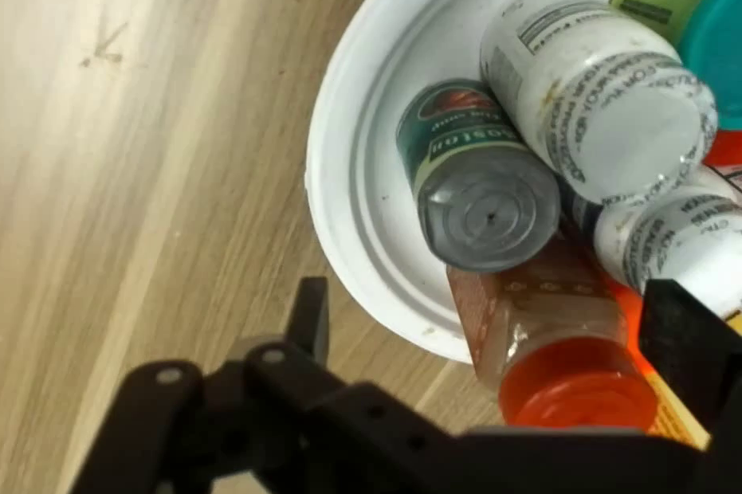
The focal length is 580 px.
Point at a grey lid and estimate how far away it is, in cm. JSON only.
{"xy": [489, 207], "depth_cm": 17.3}
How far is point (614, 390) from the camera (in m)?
0.17
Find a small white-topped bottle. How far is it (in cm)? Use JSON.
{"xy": [700, 246], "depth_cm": 16.7}
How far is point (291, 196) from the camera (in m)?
0.25
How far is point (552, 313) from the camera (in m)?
0.18
